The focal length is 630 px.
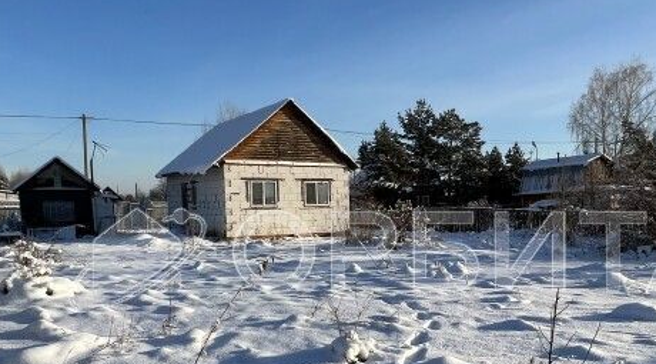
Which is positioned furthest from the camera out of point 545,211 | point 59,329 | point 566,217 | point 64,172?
point 64,172

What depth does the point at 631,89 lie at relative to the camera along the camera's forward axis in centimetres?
3153

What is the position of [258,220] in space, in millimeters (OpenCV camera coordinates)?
(-2039, 1150, 20310)

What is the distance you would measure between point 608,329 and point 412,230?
11.6 metres

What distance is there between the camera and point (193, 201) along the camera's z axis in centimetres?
2250

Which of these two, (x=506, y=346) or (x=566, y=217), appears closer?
(x=506, y=346)

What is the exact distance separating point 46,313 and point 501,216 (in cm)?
1388

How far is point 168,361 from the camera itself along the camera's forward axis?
524cm

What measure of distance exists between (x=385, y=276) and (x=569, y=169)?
22.4 m

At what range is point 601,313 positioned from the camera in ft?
22.0

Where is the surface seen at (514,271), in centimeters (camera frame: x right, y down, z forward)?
(316, 149, 1039)

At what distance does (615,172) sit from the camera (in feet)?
48.5

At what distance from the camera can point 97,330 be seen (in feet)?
21.2

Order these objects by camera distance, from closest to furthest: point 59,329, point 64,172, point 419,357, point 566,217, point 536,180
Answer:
point 419,357, point 59,329, point 566,217, point 64,172, point 536,180

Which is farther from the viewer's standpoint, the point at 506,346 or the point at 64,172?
the point at 64,172

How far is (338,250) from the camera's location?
15242mm

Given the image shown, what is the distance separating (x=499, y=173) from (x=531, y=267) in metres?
22.2

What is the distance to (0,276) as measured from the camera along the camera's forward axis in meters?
11.4

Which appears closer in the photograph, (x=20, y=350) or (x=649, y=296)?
(x=20, y=350)

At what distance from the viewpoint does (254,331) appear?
6225mm

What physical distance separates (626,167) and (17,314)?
1267cm

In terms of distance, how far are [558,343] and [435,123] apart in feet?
87.8

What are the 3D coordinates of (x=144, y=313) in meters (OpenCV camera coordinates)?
(-1.97, 1.42, 7.41)
